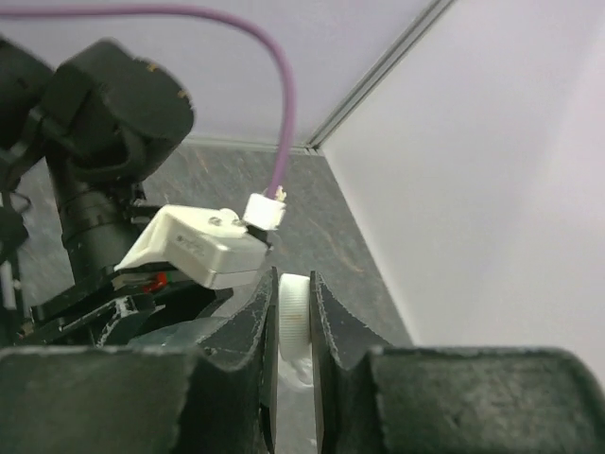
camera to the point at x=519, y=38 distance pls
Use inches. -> Looks like 26.5 inches.
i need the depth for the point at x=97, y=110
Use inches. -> The point at x=97, y=110 sits about 7.8 inches away.
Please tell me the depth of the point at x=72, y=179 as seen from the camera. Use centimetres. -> 23.4 centimetres.
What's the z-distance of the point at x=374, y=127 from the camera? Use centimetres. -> Maybe 92.8 centimetres.
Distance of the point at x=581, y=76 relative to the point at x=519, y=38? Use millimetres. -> I get 132 millimetres.
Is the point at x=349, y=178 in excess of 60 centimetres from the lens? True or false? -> True
